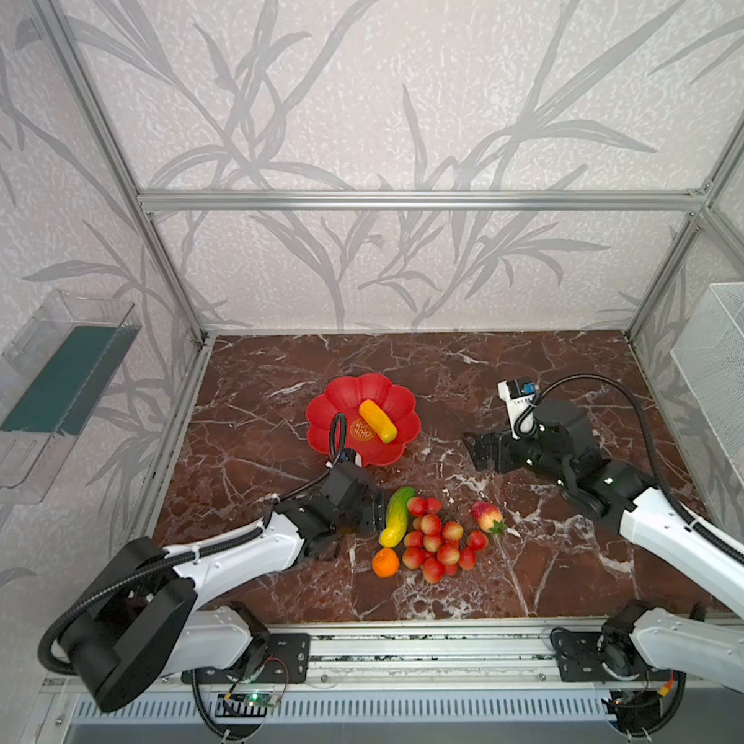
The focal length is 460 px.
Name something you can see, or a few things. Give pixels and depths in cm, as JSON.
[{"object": "fake strawberry with green leaf", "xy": [488, 517], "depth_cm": 87.0}, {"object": "yellow fake banana", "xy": [369, 410], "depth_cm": 103.4}, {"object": "fake orange", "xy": [385, 562], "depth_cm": 81.6}]
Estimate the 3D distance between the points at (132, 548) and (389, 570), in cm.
47.2
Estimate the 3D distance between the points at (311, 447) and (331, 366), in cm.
27.4
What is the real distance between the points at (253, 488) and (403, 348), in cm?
51.4
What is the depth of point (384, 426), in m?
1.003
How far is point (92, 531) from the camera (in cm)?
85.3
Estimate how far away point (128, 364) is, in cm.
97.2
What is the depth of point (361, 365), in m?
1.172
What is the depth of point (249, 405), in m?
1.093
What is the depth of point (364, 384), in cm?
108.6
